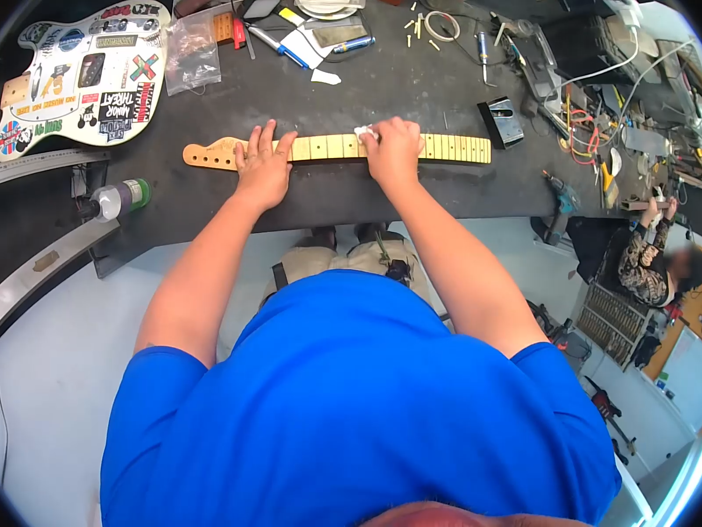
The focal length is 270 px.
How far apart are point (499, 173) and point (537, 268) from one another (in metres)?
1.56

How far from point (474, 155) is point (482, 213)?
0.515ft

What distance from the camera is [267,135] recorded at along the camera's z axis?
44.0 centimetres

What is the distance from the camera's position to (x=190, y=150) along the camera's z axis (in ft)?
1.44

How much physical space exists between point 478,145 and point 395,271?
1.138 feet

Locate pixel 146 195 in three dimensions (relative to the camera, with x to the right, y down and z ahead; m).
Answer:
(-0.437, -0.145, 0.440)

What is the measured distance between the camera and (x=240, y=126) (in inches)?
17.88

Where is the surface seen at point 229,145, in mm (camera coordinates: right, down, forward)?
(-235, -228, 450)

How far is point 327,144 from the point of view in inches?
18.74

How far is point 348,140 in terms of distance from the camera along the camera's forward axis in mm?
479

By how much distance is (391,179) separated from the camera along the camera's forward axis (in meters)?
0.42

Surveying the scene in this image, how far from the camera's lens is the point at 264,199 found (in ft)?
1.39

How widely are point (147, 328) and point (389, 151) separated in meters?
0.43

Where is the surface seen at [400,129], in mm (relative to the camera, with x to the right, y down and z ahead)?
(86, -231, 419)

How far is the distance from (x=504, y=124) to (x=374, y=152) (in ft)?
1.15

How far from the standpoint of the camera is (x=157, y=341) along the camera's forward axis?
222mm

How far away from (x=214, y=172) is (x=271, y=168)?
5.69 inches

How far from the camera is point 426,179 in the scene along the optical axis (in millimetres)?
556
